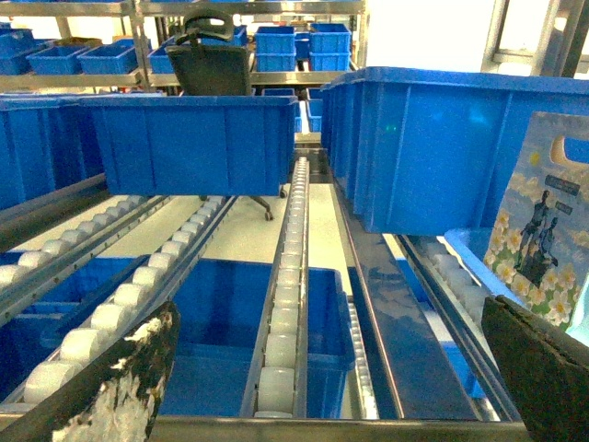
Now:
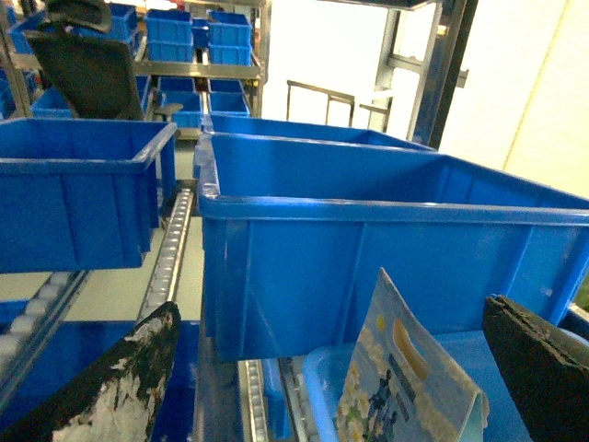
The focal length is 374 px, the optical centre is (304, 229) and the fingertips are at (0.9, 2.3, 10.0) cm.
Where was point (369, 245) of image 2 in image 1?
[513, 117]
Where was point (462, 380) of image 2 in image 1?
out of view
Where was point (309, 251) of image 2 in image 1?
[456, 121]
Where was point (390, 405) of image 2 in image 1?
[548, 218]
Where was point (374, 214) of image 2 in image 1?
[519, 84]
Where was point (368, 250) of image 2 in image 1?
[511, 124]
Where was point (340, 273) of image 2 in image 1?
[482, 147]
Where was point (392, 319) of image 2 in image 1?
[549, 142]
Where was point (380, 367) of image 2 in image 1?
[535, 196]
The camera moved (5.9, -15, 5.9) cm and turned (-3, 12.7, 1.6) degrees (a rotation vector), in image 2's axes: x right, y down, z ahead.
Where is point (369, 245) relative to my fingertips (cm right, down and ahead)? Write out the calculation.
Same point in image 1: (513, 117)
Lens distortion: small
Without the rotation = (513, 117) rotated by (3, -12.7, -1.6) degrees = (414, 102)
Parallax in y = 102 − 245 = -143 px
Pixels from centre = 102 − 229 = -127 px
Depth = (focal length × move down − pixels from centre × move ahead) / parallax = (374 × (-15) − (-127) × 5.9) / (-143) = (-5610 − (-749.3)) / (-143) = -4860.7 / (-143) = 34.0 cm
Right of the camera = (x − centre x) × depth / focal length = (369 − 304) × 34.0 / 374 = 5.9 cm
Down from the camera = (y − centre y) × depth / focal length = (245 − 229) × 34.0 / 374 = 1.5 cm
From the fingertips = (right, down, depth) − fingertips = (5.9, 1.5, 34.0) − (0.9, 2.3, 10.0) = (5.0, -0.8, 24.0) cm
Between the fingers? no
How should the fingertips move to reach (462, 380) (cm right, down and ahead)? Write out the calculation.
Same point in image 1: out of view, so can't triangulate
Estimated depth ≈ 18.6 cm
Right of the camera = (x − centre x) × depth / focal length = (462 − 304) × 18.6 / 374 = 7.9 cm
Down from the camera = (y − centre y) × depth / focal length = (380 − 229) × 18.6 / 374 = 7.5 cm
From the fingertips = (right, down, depth) − fingertips = (7.9, 7.5, 18.6) − (0.9, 2.3, 10.0) = (7.0, 5.2, 8.6) cm
Between the fingers? no
